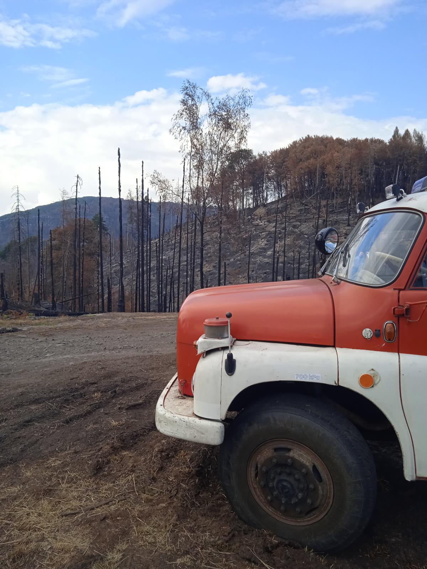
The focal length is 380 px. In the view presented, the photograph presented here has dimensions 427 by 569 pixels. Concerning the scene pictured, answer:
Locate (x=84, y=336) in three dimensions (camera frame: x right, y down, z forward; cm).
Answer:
(-407, 164, 1216)

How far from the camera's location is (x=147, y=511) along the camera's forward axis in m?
3.05

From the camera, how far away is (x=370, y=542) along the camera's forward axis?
8.82 ft

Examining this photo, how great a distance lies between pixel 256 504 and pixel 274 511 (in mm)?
127

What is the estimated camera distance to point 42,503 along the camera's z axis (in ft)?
10.7

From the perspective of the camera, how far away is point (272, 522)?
106 inches

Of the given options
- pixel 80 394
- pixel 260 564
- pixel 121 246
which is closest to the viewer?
pixel 260 564

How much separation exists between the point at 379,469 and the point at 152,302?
132ft

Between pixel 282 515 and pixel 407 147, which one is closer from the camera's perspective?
pixel 282 515

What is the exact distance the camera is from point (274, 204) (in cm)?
6569

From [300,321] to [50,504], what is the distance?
2.60 m

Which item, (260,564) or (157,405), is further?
(157,405)

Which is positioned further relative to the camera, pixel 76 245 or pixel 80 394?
pixel 76 245

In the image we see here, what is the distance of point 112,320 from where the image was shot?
1650 cm

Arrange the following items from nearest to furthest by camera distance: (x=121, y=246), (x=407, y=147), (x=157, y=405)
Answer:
(x=157, y=405) → (x=121, y=246) → (x=407, y=147)

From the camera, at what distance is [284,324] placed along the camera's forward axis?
2811mm

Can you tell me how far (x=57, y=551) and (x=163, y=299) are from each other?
3689cm

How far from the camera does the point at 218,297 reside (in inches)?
131

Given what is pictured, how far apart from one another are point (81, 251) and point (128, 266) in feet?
45.8

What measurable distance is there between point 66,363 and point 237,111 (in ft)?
77.2

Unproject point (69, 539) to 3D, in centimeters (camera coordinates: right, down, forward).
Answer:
(-104, 183, 276)

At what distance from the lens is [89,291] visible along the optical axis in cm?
4672

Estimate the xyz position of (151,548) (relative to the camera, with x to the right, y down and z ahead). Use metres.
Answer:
(-0.43, 1.80, 2.62)
